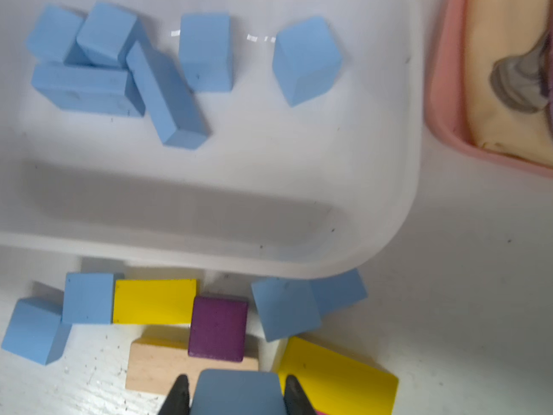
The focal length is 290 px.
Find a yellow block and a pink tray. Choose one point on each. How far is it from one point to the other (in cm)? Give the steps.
Yellow block: at (353, 391), depth: about 14.4 cm
Pink tray: at (447, 122), depth: about 18.6 cm
Difference in the image plane: about 16.1 cm
Depth difference = 18.6 - 14.4 = 4.2 cm
Straight-line distance = sqrt(difference in the image plane^2 + depth difference^2) = sqrt(16.1^2 + 4.2^2) = 16.6 cm
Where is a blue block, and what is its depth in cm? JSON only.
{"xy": [308, 55], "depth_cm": 16.6}
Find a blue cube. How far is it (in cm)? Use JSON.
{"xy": [36, 337], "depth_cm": 16.9}
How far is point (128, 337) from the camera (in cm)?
18.1
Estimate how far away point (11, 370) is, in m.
0.183
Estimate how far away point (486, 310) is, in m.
0.172
